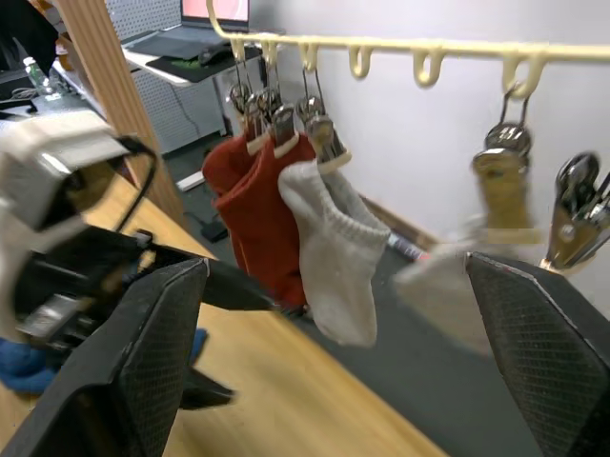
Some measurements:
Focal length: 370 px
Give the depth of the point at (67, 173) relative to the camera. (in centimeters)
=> 14.7 centimeters
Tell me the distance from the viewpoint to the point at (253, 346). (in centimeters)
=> 35.4 centimeters
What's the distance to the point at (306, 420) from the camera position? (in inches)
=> 11.9 inches
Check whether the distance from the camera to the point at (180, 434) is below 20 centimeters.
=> No
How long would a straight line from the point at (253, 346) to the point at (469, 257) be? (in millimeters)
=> 288 millimeters
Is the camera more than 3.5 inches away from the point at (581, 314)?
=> No
